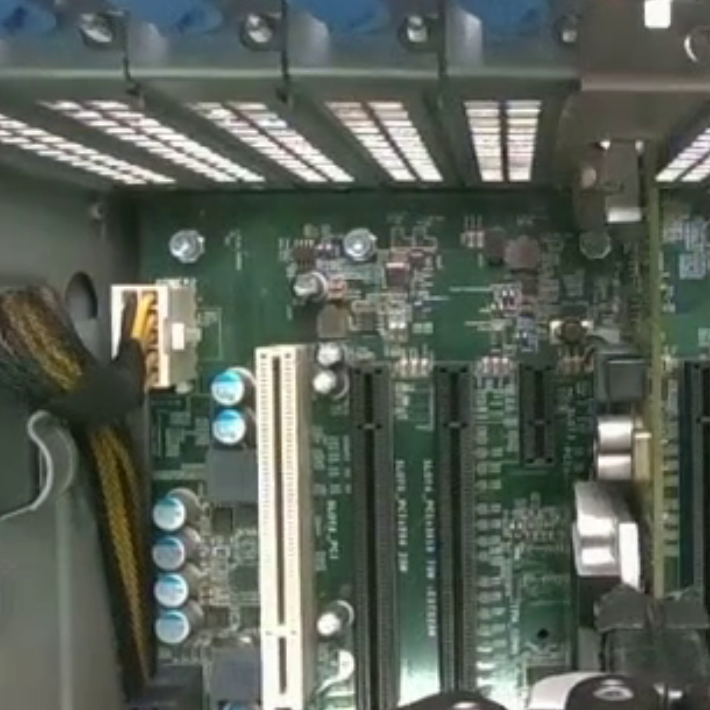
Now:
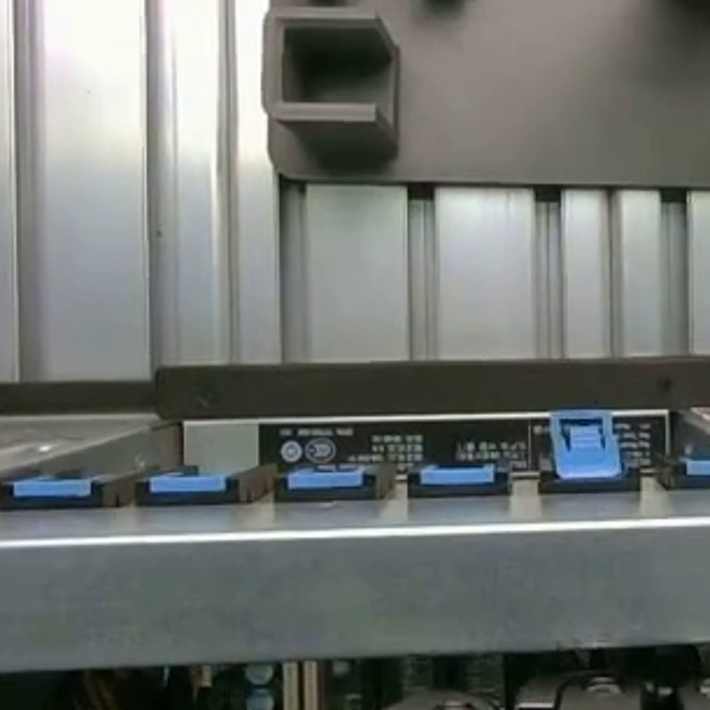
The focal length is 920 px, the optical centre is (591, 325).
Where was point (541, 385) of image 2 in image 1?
hidden
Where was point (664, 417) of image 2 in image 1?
hidden
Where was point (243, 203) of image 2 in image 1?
out of view
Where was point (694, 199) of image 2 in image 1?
out of view
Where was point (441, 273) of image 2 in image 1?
out of view
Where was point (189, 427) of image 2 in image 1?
hidden
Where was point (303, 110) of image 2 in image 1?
out of view
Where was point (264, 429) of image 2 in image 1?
hidden
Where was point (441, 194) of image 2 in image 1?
out of view
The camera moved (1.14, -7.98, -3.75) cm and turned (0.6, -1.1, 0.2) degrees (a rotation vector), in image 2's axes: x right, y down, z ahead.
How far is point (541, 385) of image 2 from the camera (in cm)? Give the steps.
Match in image 1: hidden, so can't triangulate
Depth by eye ≈ 27.2 cm
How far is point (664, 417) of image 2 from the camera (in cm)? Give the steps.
Match in image 1: hidden, so can't triangulate
Depth by eye ≈ 27.3 cm
